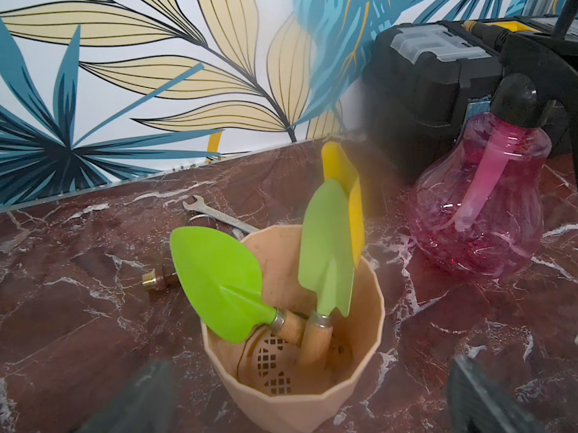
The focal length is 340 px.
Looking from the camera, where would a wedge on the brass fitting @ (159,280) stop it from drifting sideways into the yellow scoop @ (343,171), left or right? right
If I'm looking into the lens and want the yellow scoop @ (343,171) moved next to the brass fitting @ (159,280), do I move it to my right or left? right
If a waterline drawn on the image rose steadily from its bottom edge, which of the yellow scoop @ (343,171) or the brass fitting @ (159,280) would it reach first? the brass fitting
